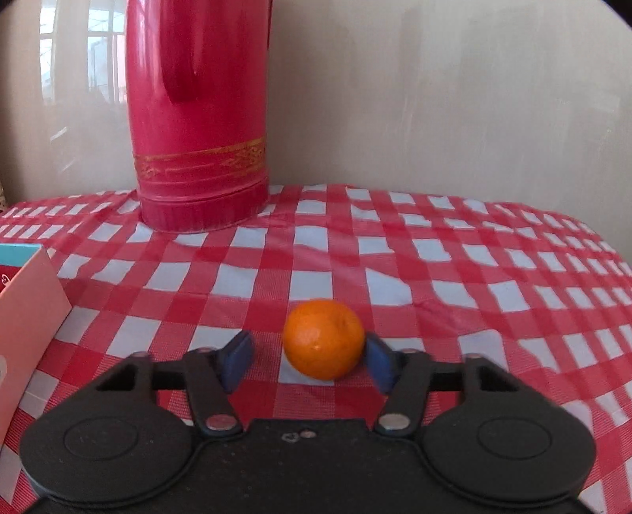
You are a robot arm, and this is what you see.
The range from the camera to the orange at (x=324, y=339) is 5.1 inches.
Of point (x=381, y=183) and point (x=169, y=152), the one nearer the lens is point (x=169, y=152).
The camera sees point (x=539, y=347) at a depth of 6.2 inches.
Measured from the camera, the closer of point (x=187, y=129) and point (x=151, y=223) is point (x=187, y=129).
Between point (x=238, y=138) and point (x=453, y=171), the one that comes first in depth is point (x=238, y=138).
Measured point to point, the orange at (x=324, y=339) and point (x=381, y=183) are 12.1 inches apart.
